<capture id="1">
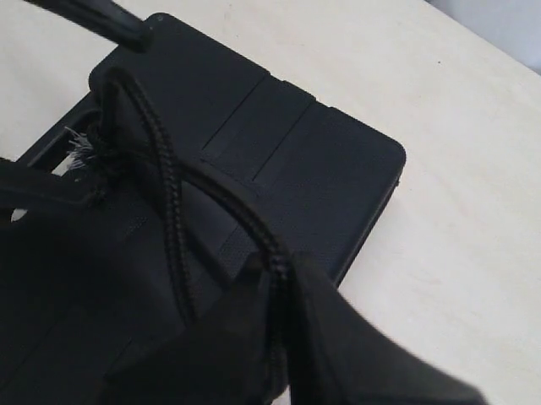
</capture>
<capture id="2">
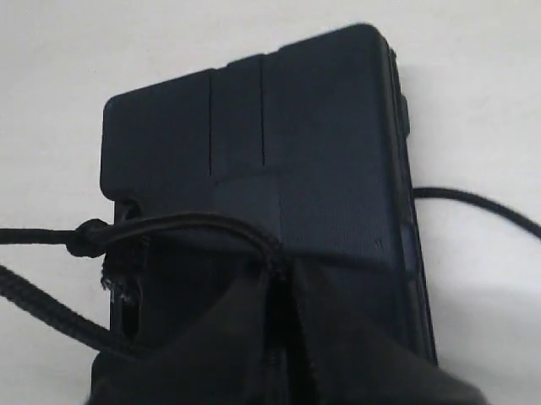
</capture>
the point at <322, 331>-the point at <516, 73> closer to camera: the point at <322, 331>
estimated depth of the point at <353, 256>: 20.2 cm
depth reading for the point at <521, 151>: 24.6 cm
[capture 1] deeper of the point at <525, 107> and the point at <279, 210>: the point at <525, 107>
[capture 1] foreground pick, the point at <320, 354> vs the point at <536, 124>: the point at <320, 354>
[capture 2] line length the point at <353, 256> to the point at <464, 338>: 9.2 cm
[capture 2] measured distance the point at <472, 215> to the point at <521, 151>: 4.7 cm
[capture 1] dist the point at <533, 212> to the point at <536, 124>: 8.8 cm
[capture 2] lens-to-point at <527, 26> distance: 26.3 cm
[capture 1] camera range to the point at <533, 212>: 33.1 cm
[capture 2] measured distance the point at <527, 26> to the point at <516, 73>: 3.3 cm
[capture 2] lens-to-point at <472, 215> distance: 24.9 cm
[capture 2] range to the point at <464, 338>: 23.6 cm
